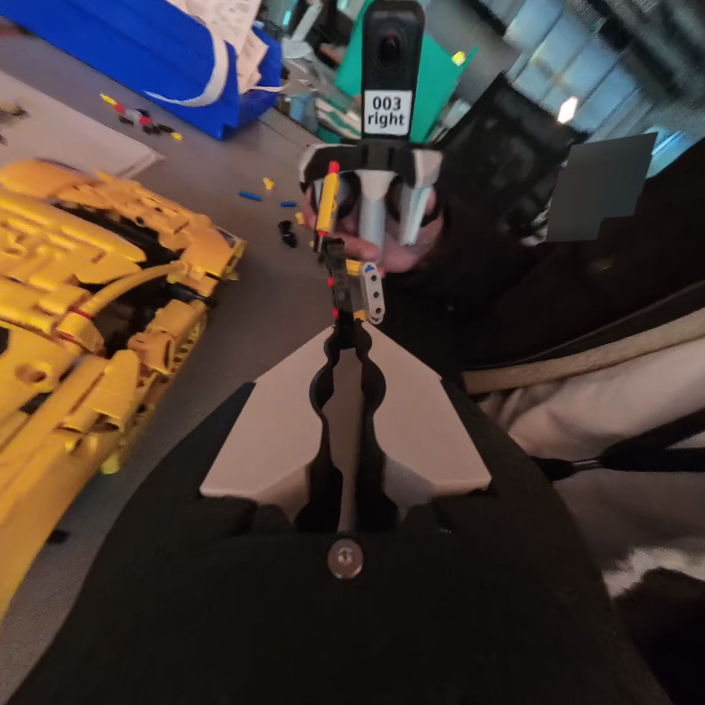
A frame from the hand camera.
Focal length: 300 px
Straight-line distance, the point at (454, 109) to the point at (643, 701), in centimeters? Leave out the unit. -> 634.8
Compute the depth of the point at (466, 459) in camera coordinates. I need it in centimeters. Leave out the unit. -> 7.1
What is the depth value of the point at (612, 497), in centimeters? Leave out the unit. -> 22.6
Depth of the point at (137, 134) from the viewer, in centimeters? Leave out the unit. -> 31.8
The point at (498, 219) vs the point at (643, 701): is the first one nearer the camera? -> No.
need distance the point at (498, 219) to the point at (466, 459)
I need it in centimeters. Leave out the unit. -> 118.9
